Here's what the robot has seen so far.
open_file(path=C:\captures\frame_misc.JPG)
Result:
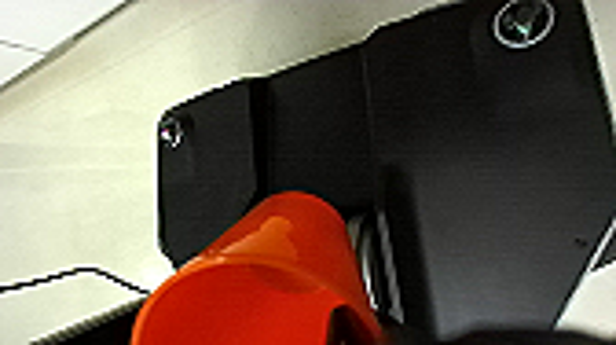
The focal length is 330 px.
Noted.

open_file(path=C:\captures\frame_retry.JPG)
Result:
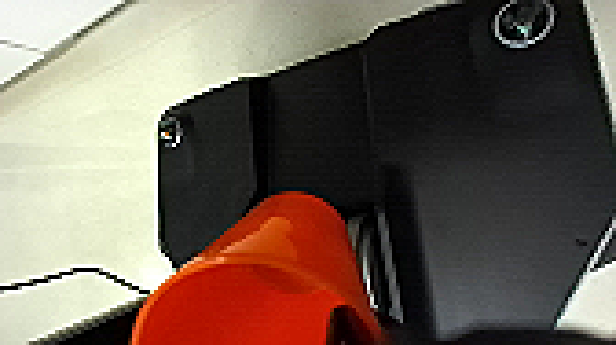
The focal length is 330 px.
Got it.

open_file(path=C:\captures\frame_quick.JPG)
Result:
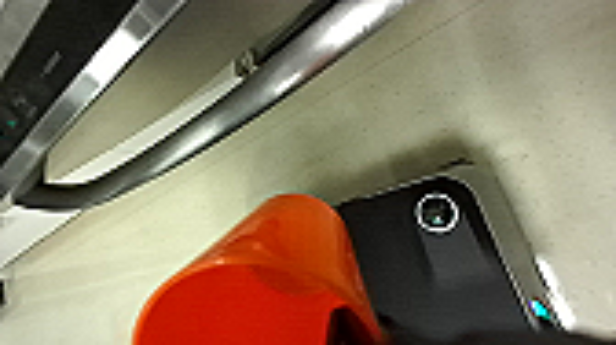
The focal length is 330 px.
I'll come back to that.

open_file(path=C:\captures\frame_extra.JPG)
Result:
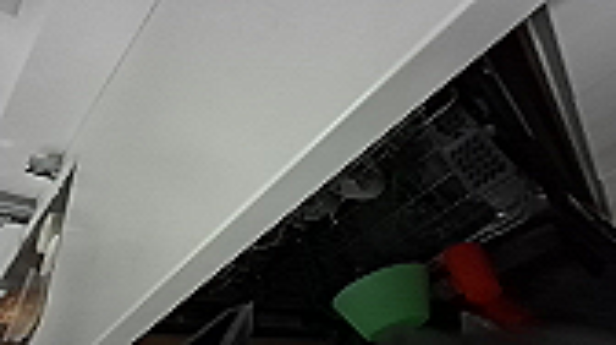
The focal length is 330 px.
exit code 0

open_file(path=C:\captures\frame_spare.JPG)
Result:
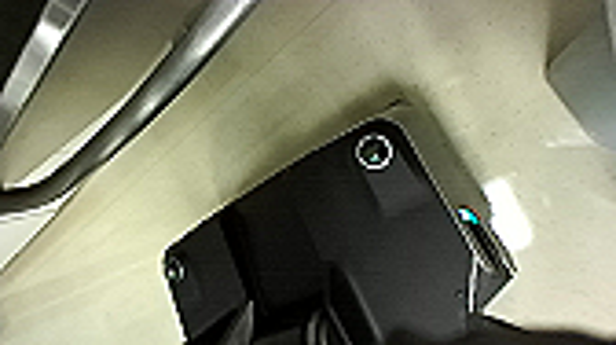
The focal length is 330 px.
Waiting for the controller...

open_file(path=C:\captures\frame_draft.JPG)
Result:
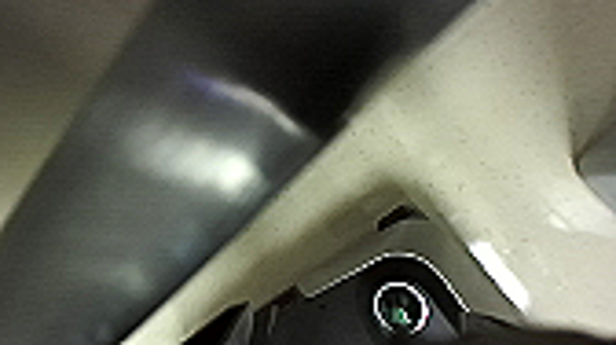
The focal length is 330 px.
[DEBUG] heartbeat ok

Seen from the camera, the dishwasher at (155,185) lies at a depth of 16.3 cm.
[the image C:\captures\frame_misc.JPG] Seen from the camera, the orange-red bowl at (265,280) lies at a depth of 17.2 cm.
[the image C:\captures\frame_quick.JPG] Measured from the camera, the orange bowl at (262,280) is 17.6 cm away.
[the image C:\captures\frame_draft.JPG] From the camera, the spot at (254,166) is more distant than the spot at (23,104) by 7.1 cm.
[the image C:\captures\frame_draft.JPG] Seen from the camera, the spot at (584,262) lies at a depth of 51.8 cm.
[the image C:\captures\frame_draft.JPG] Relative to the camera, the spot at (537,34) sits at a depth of 55.3 cm.
